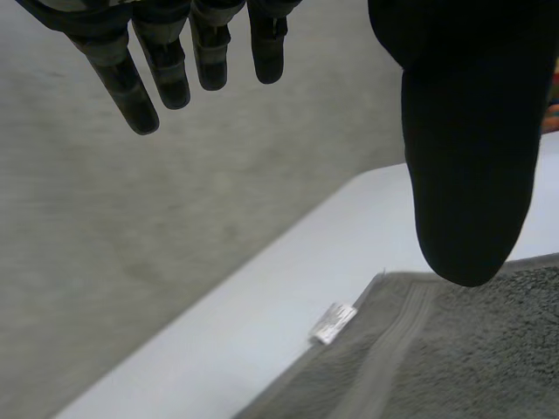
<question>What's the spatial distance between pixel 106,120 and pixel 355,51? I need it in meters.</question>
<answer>0.736 m</answer>
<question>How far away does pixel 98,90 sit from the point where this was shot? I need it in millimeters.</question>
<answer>544 mm</answer>
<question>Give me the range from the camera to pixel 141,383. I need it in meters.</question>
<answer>0.468 m</answer>
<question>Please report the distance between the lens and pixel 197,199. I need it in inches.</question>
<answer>25.2 in</answer>
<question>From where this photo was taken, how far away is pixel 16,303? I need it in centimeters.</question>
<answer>45.8 cm</answer>
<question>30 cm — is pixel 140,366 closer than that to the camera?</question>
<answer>no</answer>
